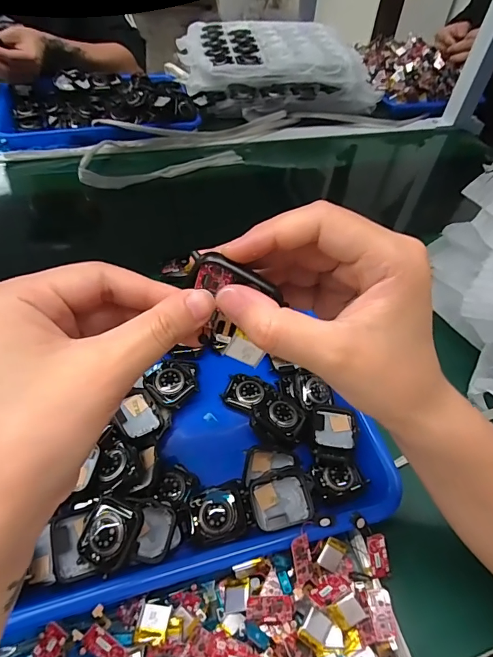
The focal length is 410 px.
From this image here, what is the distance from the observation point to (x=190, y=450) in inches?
13.14

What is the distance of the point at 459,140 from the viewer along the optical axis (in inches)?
31.45

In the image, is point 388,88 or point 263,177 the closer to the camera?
point 388,88

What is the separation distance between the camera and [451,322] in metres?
0.427

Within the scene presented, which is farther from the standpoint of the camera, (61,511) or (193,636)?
(61,511)

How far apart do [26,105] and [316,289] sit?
78.1 cm

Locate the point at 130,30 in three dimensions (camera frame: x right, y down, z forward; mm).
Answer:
(-252, -648, 891)

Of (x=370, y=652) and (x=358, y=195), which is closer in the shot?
(x=370, y=652)

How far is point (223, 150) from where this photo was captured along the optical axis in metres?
0.703

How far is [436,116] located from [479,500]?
0.808 metres

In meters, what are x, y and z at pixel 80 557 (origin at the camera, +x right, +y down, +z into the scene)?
(-0.109, 0.150, 0.266)

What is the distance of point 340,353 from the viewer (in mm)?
165

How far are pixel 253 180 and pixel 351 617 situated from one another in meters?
2.002

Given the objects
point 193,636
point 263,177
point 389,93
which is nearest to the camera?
point 193,636

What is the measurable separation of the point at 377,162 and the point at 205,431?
1548 millimetres

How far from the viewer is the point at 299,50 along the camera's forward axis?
0.746m

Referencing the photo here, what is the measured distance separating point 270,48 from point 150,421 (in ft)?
2.414

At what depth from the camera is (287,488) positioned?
299 mm

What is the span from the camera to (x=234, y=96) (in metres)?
0.731

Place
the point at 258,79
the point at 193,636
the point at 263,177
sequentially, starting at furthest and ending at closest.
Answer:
1. the point at 263,177
2. the point at 258,79
3. the point at 193,636

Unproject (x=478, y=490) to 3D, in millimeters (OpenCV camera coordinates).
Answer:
(124, 87, 217)

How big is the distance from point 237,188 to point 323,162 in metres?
1.234

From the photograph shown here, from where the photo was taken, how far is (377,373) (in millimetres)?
171
